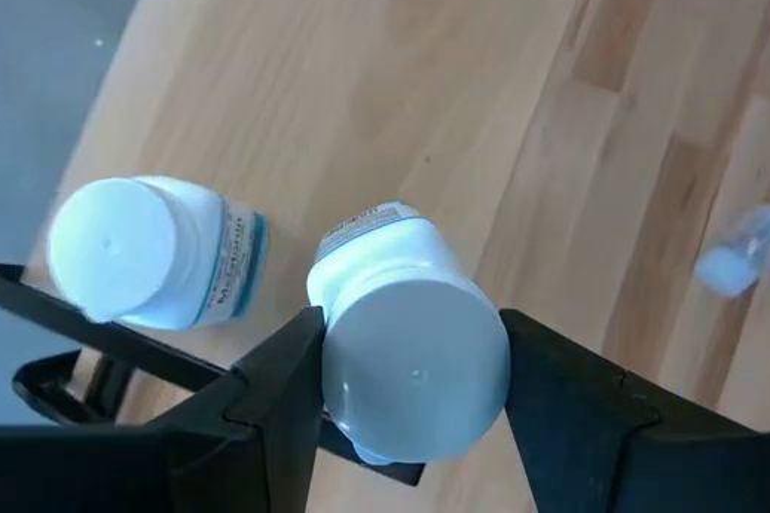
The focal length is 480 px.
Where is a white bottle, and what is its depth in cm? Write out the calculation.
Pixel: (418, 339)
Edges: (325, 344), (498, 318)
Apparent size = √((498 − 325)² + (344 − 318)²) = 175 px
Actual size ≈ 3.4 cm
Distance = focal length × actual size / apparent size = 480 × 3.4 / 175 = 9.3 cm
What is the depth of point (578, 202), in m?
0.354
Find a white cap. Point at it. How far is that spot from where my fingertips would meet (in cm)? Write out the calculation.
Where the fingertips would meet: at (420, 333), depth ≈ 11.0 cm
White cap: at (113, 231), depth ≈ 13.6 cm
Ahead = object depth − fingertip depth = 13.6 − 11.0 = 2.6 cm
Right of the fingertips ≈ -8.4 cm
Down from the fingertips ≈ -2.4 cm
Straight-line distance = √(ahead² + right² + down²) = √(2.6² + (-8.4)² + (-2.4)²) = 9.1 cm
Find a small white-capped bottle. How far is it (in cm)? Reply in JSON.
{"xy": [757, 246], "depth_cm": 31.5}
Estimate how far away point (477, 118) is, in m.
0.216
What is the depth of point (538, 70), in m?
0.215
